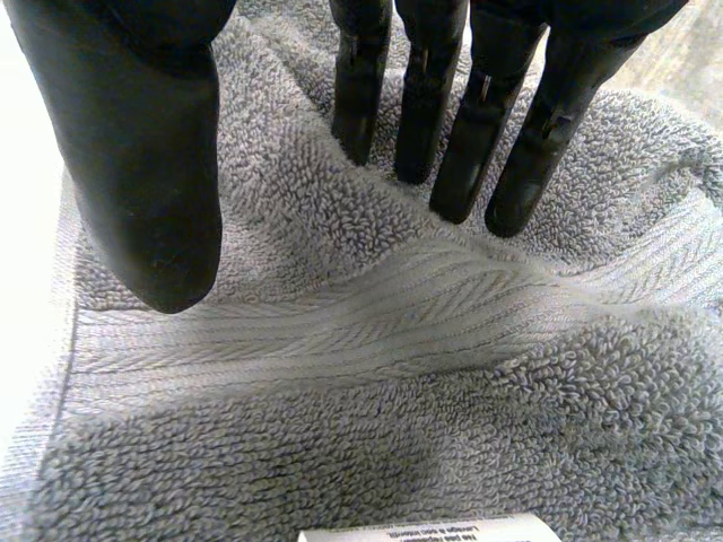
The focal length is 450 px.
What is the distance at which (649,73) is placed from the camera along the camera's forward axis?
606 millimetres

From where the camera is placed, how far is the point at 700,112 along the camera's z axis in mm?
578

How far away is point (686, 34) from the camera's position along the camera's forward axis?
1.863 feet

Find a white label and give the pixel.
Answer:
(418, 529)

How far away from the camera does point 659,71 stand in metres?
0.597

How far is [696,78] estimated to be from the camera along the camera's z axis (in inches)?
22.56

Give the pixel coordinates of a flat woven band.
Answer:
[373,306]
